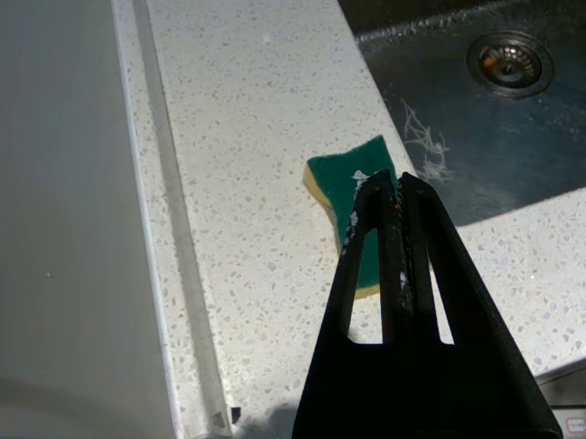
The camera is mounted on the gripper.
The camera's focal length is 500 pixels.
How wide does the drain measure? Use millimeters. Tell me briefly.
Around 111 mm, I'd say.
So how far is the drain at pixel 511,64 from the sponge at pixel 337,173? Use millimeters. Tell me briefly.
Somewhere around 435 mm.
